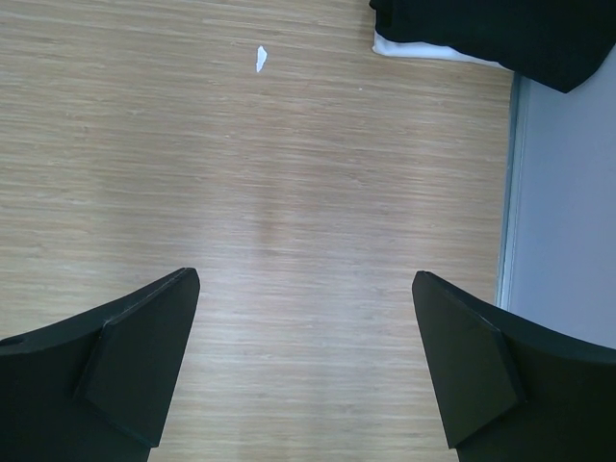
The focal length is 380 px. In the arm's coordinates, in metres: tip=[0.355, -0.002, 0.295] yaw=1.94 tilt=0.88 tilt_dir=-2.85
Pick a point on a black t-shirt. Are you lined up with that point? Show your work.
Black t-shirt: pixel (554, 42)
Spot straight below the gripper: (285, 246)
Error right in the image ≈ 0.270 m
Error up in the image ≈ 0.211 m
Image right, in the arm's axes = (cos(yaw), sin(yaw)) = (cos(1.94), sin(1.94)) = (-0.361, 0.933)
Image up, in the arm's axes = (-sin(yaw), cos(yaw)) = (-0.933, -0.361)
Move = error right × image right + error up × image up = 0.270 × (-0.361, 0.933) + 0.211 × (-0.933, -0.361) = (-0.294, 0.176) m
Goal = tip + move = (0.355, -0.002) + (-0.294, 0.176) = (0.061, 0.174) m
Length of the move = √((-0.294)² + 0.176²) = 0.343 m
Lined up (within 0.02 m)? 0.343 ≥ 0.02, so no
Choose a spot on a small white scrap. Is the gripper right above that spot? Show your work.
Small white scrap: pixel (262, 55)
Spot straight below the gripper: (285, 246)
Error right in the image ≈ -0.027 m
Error up in the image ≈ 0.215 m
Image right, in the arm's axes = (cos(yaw), sin(yaw)) = (cos(1.94), sin(1.94)) = (-0.361, 0.933)
Image up, in the arm's axes = (-sin(yaw), cos(yaw)) = (-0.933, -0.361)
Move = error right × image right + error up × image up = -0.027 × (-0.361, 0.933) + 0.215 × (-0.933, -0.361) = (-0.191, -0.103) m
Goal = tip + move = (0.355, -0.002) + (-0.191, -0.103) = (0.164, -0.105) m
Length of the move = √((-0.191)² + (-0.103)²) = 0.217 m
Lined up (within 0.02 m)? 0.217 ≥ 0.02, so no
